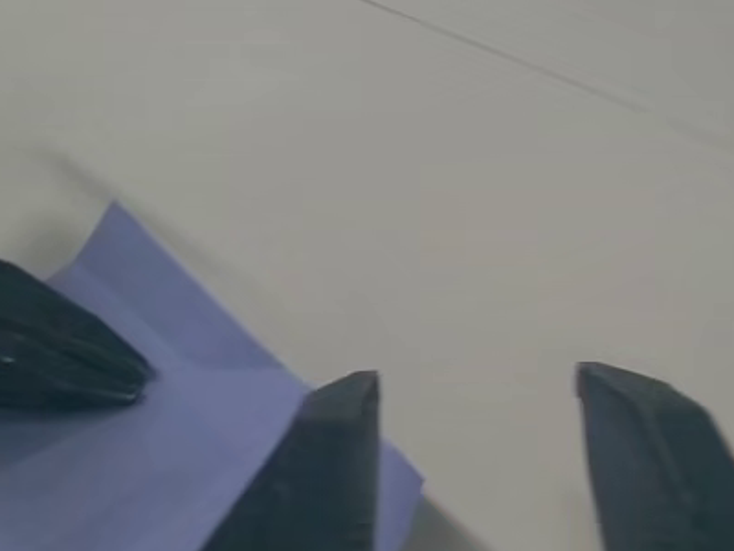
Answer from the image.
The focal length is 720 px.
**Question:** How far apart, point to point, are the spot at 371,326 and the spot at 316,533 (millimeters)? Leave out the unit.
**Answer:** 115

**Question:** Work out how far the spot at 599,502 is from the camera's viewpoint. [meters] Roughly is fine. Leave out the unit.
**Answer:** 0.09

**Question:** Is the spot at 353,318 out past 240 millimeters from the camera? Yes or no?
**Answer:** No.

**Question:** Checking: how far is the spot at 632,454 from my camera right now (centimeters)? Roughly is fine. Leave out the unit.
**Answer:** 7

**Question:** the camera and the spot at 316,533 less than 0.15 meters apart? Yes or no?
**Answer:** Yes.

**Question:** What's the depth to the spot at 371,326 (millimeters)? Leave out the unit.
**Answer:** 178

